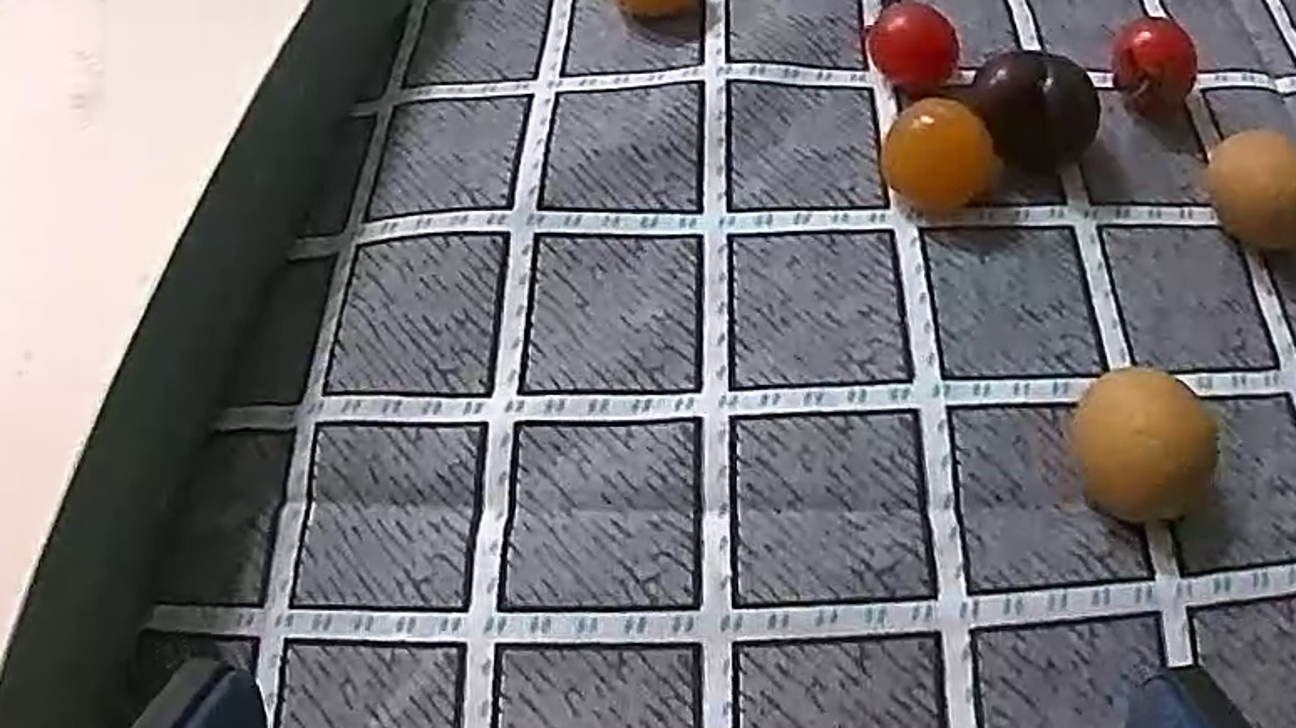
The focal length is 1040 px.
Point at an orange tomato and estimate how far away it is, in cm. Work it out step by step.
Pixel: (936, 154)
Edge pixels: (898, 115), (979, 196)
Size in the image = √((979 - 898)² + (196 - 115)²) = 115 px
Actual size ≈ 2.3 cm
Depth = focal length × actual size / size in the image = 1040 × 2.3 / 115 = 20.8 cm
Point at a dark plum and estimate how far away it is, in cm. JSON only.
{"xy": [1037, 109], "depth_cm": 20.1}
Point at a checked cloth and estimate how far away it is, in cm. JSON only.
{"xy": [682, 569], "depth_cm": 17.2}
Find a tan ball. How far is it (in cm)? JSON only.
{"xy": [1142, 444], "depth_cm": 15.9}
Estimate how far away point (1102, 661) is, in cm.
15.8
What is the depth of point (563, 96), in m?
0.231
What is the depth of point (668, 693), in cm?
16.1
